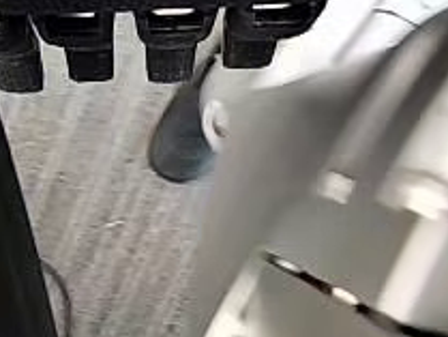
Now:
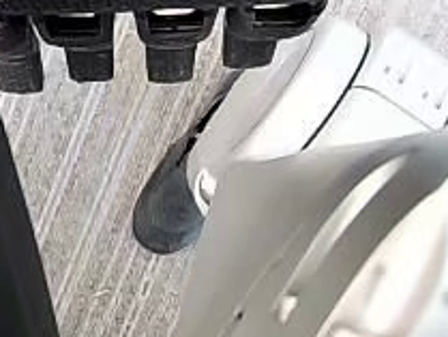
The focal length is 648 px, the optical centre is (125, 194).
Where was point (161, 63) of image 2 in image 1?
on the gripper
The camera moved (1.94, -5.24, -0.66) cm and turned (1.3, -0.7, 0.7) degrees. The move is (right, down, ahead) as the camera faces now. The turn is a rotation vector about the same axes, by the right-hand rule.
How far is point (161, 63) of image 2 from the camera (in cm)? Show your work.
Same point in image 1: it moves with the camera, so can't triangulate
Depth by eye: about 13.1 cm
